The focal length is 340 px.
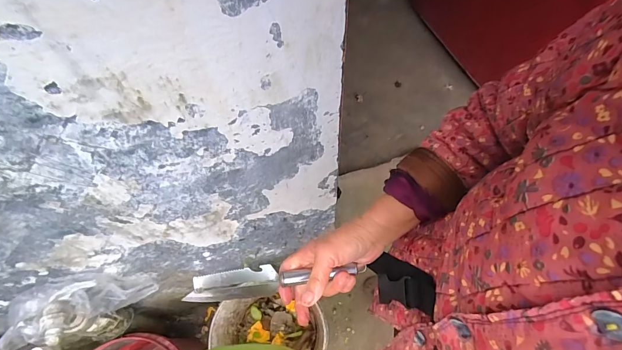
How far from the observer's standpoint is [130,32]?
12.16 inches

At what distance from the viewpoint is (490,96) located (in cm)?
37.2

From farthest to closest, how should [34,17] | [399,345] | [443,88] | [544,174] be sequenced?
[443,88] → [399,345] → [34,17] → [544,174]

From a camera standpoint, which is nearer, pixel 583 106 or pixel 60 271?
pixel 583 106

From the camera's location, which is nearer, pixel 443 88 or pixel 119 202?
pixel 119 202

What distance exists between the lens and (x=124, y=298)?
0.752 m

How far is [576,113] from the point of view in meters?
0.198

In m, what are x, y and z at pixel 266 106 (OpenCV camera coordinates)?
(-0.060, -0.092, 0.456)

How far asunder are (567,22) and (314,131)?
4.026 ft

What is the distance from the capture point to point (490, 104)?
37.0cm

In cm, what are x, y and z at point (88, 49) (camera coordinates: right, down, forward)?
(-20.1, -11.4, 31.1)

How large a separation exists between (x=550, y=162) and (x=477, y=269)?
0.083 meters

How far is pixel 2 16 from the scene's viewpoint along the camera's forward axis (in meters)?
0.267

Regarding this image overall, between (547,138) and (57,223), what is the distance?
0.633 meters

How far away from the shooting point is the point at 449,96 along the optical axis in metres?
1.484

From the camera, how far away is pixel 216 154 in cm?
51.2

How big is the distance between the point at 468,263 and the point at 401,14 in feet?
5.856

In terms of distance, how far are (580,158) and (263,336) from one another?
3.732 feet

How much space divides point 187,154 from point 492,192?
1.292 feet

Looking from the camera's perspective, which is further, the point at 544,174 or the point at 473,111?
the point at 473,111

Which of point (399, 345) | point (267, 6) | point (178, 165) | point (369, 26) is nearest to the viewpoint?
point (267, 6)

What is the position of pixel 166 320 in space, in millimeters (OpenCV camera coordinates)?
(-502, 509, 1203)

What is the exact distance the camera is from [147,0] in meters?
0.289
